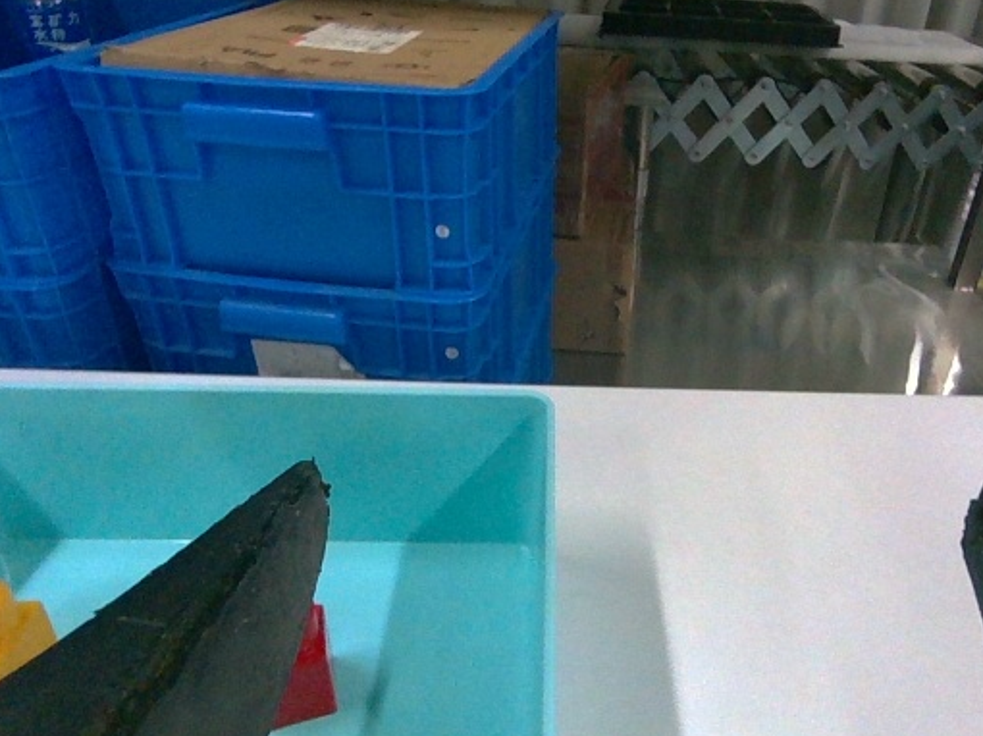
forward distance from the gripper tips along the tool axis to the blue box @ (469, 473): 24 cm
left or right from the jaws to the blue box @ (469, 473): left
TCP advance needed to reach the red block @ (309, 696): 13 cm
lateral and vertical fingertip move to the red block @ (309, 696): left: 13 cm, down: 24 cm
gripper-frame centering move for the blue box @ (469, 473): left: 7 cm, down: 21 cm
